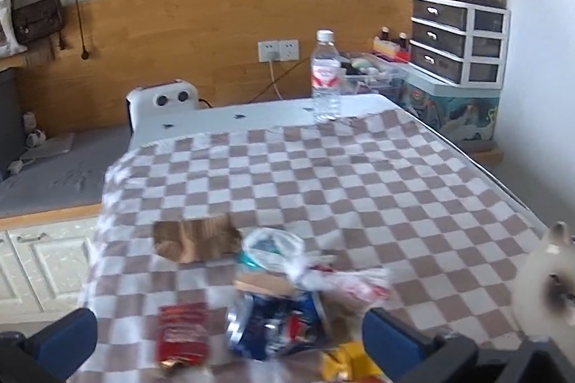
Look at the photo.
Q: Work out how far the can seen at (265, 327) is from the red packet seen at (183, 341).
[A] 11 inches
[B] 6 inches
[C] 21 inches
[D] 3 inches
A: [D] 3 inches
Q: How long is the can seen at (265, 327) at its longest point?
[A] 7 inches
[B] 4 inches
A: [B] 4 inches
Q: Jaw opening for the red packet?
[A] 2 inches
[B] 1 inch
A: [A] 2 inches
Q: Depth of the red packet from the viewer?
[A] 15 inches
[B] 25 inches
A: [A] 15 inches
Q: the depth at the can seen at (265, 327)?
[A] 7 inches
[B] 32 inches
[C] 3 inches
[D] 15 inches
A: [D] 15 inches
